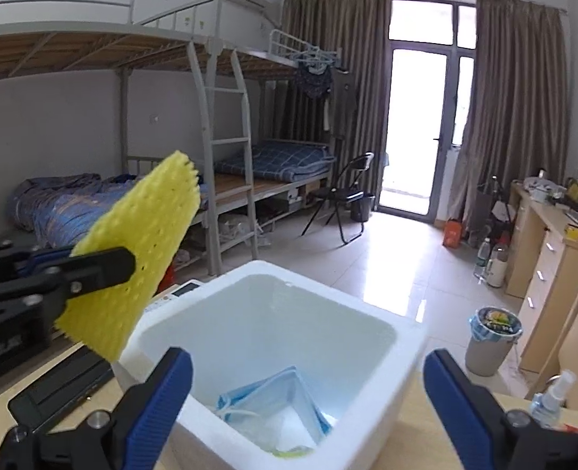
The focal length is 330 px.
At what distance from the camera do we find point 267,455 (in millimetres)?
126

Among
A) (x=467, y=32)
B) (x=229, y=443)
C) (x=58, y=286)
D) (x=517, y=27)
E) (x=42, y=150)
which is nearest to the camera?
(x=58, y=286)

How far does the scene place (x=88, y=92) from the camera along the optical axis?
1899 millimetres

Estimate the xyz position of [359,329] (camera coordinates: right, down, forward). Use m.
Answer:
(0.056, 0.074, 0.247)

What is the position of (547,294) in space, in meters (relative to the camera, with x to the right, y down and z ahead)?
(1.194, 0.247, 1.138)

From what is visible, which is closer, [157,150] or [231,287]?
[231,287]

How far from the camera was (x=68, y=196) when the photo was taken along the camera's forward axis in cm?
121.5

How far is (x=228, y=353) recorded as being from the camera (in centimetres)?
28.1

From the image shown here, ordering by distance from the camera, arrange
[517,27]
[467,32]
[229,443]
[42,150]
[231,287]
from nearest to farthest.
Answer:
[229,443] < [231,287] < [42,150] < [517,27] < [467,32]

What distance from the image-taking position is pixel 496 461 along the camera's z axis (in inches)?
2.15

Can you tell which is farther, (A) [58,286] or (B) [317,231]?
(B) [317,231]

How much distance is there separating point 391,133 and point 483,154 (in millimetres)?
1068

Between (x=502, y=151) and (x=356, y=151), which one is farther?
(x=356, y=151)

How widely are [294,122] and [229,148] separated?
0.898 meters

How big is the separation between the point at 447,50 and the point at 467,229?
1957 millimetres

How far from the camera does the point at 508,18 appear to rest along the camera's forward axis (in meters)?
2.184

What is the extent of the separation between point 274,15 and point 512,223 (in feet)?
11.377

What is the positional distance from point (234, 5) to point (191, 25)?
716mm

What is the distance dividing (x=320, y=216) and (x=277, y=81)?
5.940 ft

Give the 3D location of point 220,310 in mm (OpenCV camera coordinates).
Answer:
(-59, 63, 267)

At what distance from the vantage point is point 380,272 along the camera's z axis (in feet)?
7.503

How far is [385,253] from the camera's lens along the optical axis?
2.586m

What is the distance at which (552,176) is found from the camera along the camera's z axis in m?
2.409
